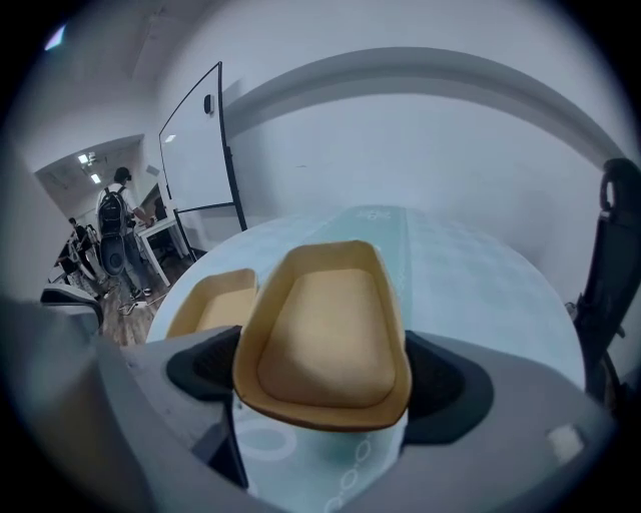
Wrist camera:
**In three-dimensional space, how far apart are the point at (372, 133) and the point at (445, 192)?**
about 46.3 cm

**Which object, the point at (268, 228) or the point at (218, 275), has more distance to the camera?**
the point at (268, 228)

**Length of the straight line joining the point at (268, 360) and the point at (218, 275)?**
about 19.5 cm

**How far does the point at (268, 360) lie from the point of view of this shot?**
about 9.7 cm

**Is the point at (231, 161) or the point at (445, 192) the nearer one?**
the point at (445, 192)

